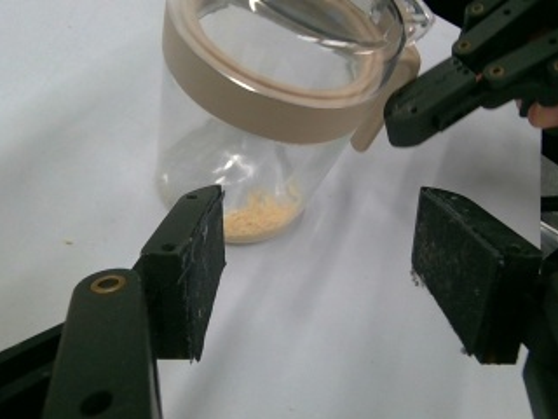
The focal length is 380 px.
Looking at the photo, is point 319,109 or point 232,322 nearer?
point 319,109

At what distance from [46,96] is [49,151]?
0.036 metres

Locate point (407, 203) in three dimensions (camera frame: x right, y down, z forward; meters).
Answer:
(0.079, -0.004, 0.232)

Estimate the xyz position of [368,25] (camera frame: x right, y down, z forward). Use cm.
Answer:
(3.7, -7.5, 15.3)

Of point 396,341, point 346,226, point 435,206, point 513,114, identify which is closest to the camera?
point 435,206

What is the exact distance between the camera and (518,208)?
26.4cm

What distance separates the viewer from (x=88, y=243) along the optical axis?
16.2 centimetres

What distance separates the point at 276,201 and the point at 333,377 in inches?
3.18

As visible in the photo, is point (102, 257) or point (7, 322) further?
point (102, 257)

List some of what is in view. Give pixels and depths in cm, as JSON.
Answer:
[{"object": "little yellowish powder", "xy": [260, 213], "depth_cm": 17.2}, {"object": "jar", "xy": [279, 112], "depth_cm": 12.9}]

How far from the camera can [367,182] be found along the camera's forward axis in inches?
9.10

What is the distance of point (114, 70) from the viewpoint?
0.713 feet

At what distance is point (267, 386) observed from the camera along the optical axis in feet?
0.503

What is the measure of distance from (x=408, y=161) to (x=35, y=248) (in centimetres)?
21.8

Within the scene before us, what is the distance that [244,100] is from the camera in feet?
0.418

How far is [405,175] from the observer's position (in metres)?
0.245

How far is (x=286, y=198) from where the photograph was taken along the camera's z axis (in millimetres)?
171
